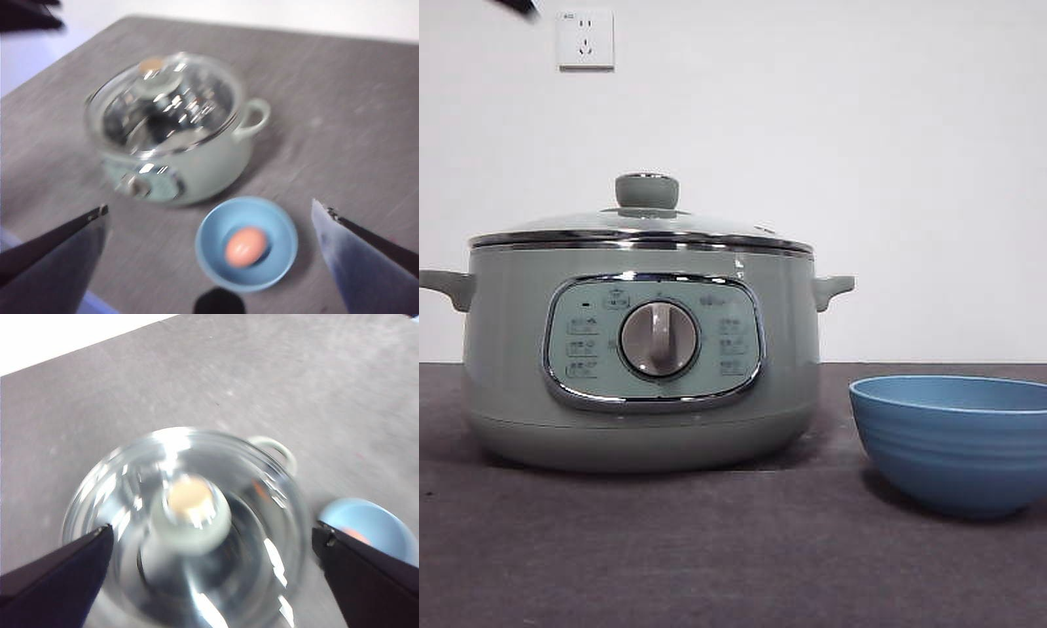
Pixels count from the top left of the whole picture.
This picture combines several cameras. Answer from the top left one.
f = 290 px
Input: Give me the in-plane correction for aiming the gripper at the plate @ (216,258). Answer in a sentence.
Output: To line the gripper up with the plate @ (216,258), it should move 0.3 centimetres right and 19.1 centimetres down.
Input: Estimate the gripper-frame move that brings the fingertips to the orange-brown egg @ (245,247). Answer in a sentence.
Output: The move that takes the tool tip to the orange-brown egg @ (245,247), in its own frame, is 4.0 centimetres right, 17.0 centimetres down and 18.9 centimetres forward.
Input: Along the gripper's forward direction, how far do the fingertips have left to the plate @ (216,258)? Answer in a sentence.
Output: In the pointing direction, the distance still to close between the jaws and the plate @ (216,258) is 19.4 centimetres.
